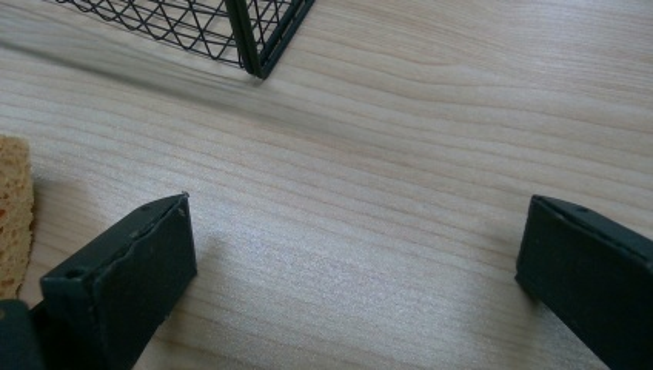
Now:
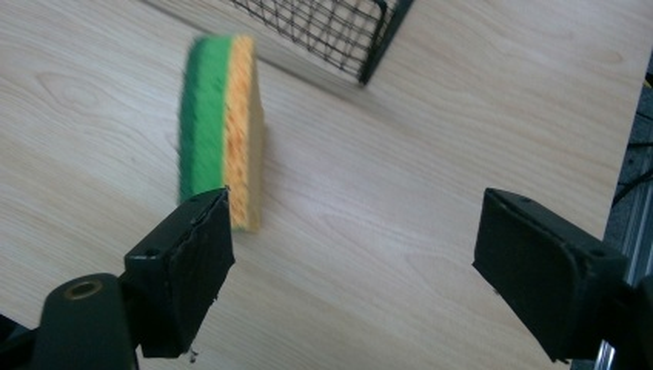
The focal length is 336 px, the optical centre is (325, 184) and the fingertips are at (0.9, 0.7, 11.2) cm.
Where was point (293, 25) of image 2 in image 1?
[138, 10]
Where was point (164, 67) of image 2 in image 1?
out of view
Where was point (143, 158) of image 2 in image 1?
out of view
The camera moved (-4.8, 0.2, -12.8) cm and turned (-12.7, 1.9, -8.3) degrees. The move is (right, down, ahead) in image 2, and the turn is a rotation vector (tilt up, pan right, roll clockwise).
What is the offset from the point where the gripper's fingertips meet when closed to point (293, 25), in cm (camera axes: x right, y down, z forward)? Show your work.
In image 1: (138, 10)
Lens distortion: small
Without the rotation = (138, 10) rotated by (12.7, -1.9, 8.3) degrees = (128, -137)
Disparity in x = 128 - 293 = -165 px
Pixels from centre = 128 - 325 = -197 px
Depth = (focal length * move right - pixels from centre * move ahead) / disparity = (336 * (-4.8) - (-197) * (-12.8)) / (-165) = (-1612.8 - 2521.6) / (-165) = -4134.4 / (-165) = 25.1 cm
Right of the camera = (x - centre x) * depth / focal length = (293 - 325) * 25.1 / 336 = -2.4 cm
Down from the camera = (y - centre y) * depth / focal length = (25 - 184) * 25.1 / 336 = -11.9 cm
From the fingertips = (right, down, depth) - fingertips = (-2.4, -11.9, 25.1) - (0.9, 0.7, 11.2) = (-3.3, -12.6, 13.9) cm
Would closing now pinch that exact spot? no
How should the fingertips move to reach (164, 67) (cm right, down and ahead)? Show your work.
In image 1: out of view, so can't triangulate
Depth by eye: about 23.5 cm
Right of the camera: about -11.4 cm
Down from the camera: about -8.3 cm
From the fingertips = (right, down, depth) - fingertips = (-11.4, -8.3, 23.5) - (0.9, 0.7, 11.2) = (-12.3, -9.0, 12.3) cm
Would closing now pinch that exact spot? no
